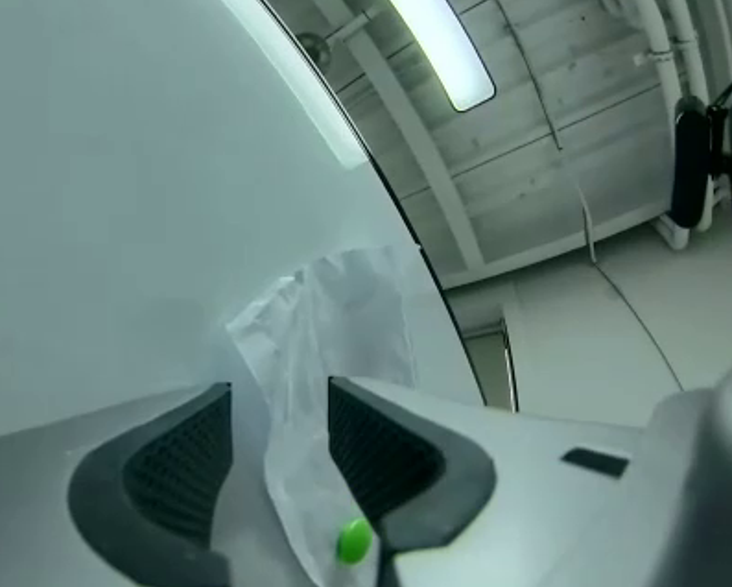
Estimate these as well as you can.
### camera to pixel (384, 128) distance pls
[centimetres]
Looks like 138.1 centimetres.

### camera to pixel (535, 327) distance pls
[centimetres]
Looks like 151.7 centimetres.

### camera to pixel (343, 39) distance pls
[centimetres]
Looks like 89.1 centimetres.

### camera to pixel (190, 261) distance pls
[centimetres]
Looks like 10.1 centimetres.

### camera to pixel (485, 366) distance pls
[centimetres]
Looks like 185.3 centimetres.

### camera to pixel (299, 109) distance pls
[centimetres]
Looks like 22.5 centimetres.

